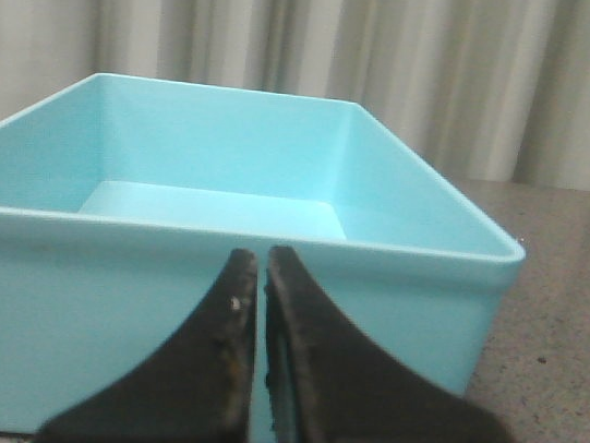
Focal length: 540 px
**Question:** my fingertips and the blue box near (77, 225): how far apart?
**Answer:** 0.097 m

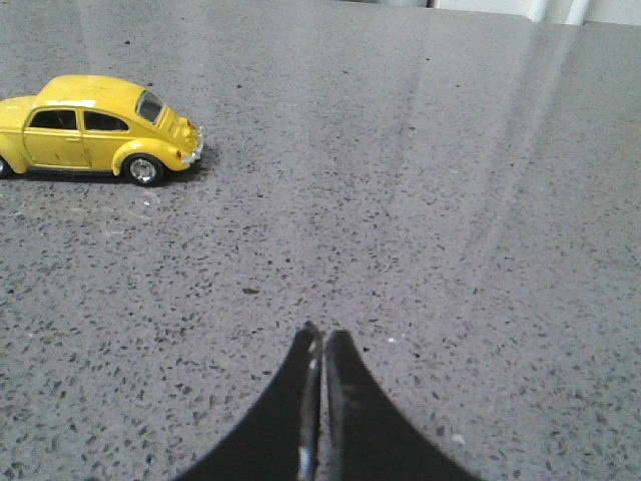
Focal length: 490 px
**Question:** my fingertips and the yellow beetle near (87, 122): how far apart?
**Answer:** 0.171 m

